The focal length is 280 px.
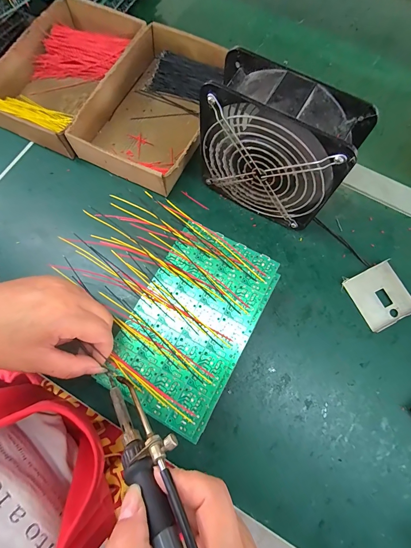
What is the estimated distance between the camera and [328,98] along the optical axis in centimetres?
24.3

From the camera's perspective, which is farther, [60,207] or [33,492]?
[60,207]

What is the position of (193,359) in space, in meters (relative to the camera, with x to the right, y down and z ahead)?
(-0.011, 0.078, 0.255)

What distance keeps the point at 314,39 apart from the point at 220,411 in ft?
2.011

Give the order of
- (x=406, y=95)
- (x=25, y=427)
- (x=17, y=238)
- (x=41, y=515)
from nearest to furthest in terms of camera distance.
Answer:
(x=41, y=515) → (x=25, y=427) → (x=17, y=238) → (x=406, y=95)

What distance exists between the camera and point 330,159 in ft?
0.787

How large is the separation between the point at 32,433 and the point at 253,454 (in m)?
0.216

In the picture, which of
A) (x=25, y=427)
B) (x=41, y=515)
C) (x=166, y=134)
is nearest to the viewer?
(x=41, y=515)

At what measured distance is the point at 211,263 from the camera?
27.9 centimetres

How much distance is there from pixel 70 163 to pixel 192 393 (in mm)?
346

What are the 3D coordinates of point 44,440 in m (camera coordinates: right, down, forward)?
(-0.145, 0.151, 0.252)

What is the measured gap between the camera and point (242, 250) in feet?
0.922

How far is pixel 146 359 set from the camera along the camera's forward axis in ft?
0.835

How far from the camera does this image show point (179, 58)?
42.5 cm

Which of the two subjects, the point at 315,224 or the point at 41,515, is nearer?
the point at 41,515

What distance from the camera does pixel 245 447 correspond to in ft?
0.976

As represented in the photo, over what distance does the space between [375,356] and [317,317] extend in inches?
3.02

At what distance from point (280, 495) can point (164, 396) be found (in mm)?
171

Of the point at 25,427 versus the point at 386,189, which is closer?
the point at 25,427

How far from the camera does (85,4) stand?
426mm

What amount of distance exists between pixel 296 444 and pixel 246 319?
157 millimetres

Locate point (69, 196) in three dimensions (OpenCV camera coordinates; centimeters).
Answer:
(-18.4, -10.5, 37.7)

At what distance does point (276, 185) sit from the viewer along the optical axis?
0.305 m
